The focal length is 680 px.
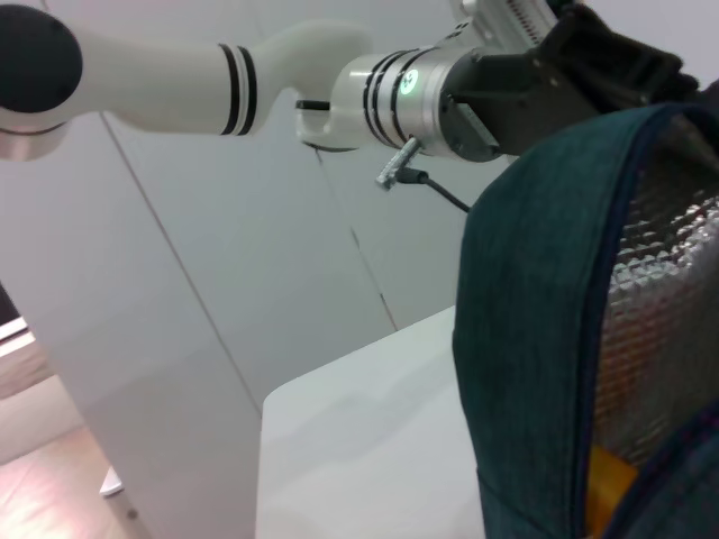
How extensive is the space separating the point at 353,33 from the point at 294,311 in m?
1.051

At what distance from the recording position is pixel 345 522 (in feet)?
1.437

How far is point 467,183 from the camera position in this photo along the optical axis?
145.9 centimetres

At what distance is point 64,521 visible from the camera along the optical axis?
2.475 m

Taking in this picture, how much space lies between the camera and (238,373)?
1.579m

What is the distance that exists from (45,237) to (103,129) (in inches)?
10.82

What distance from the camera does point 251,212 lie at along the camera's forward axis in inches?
58.22

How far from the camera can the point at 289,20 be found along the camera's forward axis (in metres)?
1.383

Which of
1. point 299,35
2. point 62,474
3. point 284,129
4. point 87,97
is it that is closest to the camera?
point 87,97

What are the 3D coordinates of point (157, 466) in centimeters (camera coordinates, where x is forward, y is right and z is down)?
(164.8, -50.3, 46.8)

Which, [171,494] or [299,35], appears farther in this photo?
[171,494]

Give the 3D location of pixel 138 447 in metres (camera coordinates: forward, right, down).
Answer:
(1.634, -0.545, 0.418)

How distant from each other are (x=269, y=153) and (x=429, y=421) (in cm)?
103.0

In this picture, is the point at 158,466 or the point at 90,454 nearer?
the point at 158,466

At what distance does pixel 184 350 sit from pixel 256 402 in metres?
0.205

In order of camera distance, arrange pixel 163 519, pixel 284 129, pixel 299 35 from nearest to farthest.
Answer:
pixel 299 35, pixel 284 129, pixel 163 519

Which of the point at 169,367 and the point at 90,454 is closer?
the point at 169,367

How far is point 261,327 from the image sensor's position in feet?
5.076

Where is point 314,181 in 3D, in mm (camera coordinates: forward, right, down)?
(1459, -114, -196)

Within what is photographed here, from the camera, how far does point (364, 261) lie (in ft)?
4.928

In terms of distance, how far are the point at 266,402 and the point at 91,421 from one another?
1.101 metres

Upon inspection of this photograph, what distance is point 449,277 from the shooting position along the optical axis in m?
1.511

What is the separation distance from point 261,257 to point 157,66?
106.9 cm
